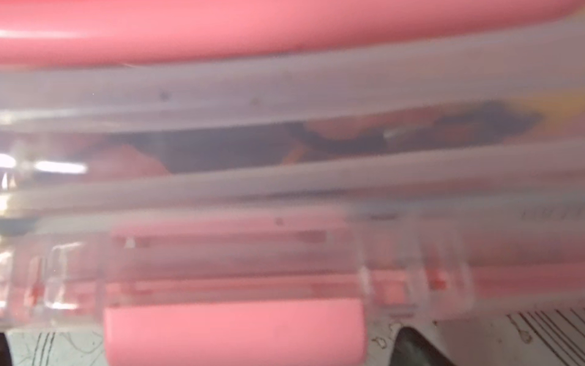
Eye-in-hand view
Seen from the camera, the spot at (331, 45) lies at a depth of 65 mm.
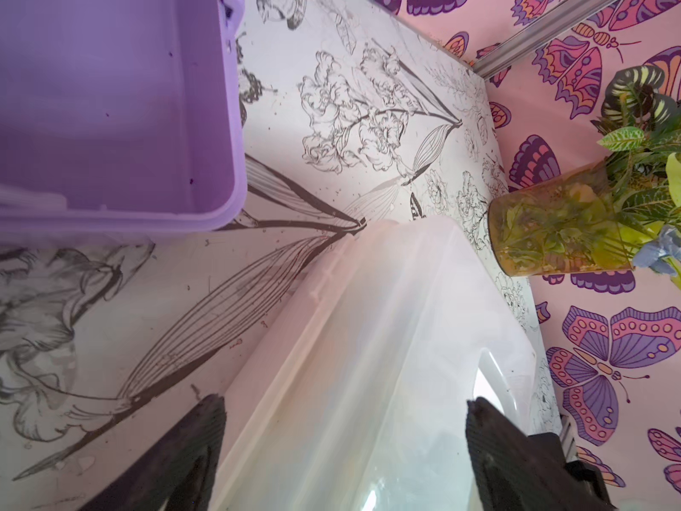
Seen from the camera, the spot at (453, 172) lies at a depth of 446 mm.
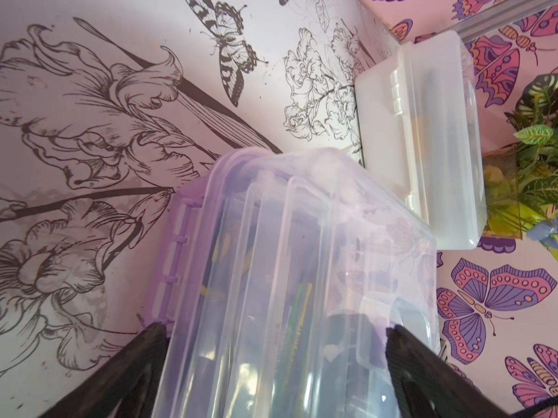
Seen from the camera, the spot at (355, 97) lies at a depth of 356 mm.
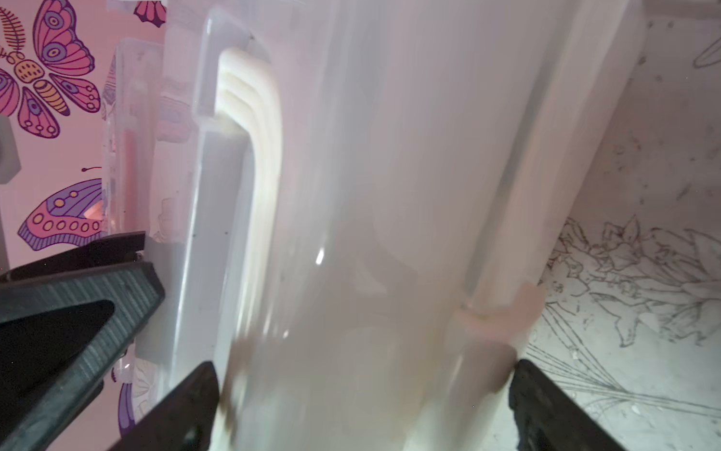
Seen from the camera, the spot at (698, 231) lies at a depth of 111 mm.
